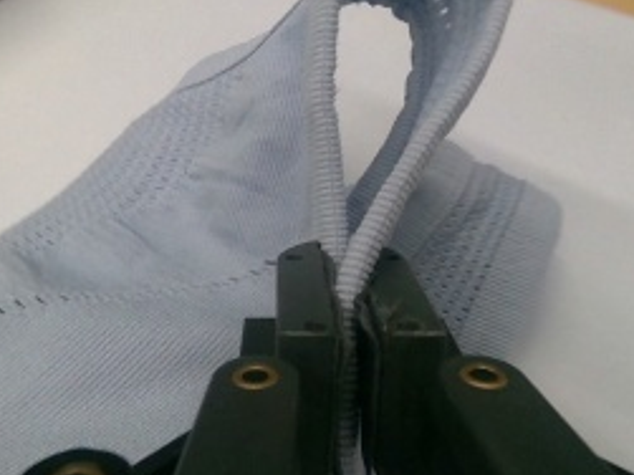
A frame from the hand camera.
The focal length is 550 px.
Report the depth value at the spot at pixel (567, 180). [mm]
191 millimetres
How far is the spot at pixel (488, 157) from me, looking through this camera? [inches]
7.9 inches
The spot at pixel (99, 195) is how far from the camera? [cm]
19.7 centimetres
